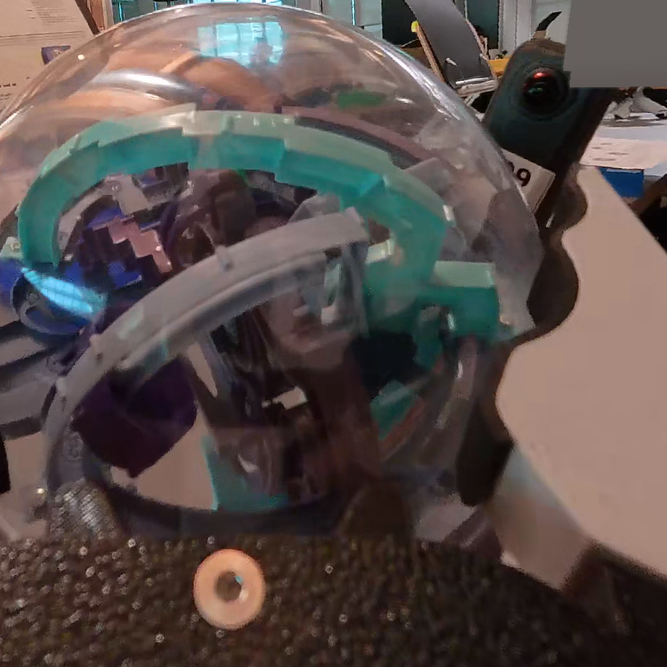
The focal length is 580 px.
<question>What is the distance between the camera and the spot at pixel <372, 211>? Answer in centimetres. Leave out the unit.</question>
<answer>12</answer>
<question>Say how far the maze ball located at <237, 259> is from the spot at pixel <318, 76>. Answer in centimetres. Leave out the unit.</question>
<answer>5</answer>
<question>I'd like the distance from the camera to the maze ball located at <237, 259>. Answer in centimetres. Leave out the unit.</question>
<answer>11</answer>
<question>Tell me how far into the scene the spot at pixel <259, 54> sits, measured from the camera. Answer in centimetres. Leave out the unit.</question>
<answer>13</answer>
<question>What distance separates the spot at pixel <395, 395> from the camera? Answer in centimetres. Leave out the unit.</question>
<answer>13</answer>
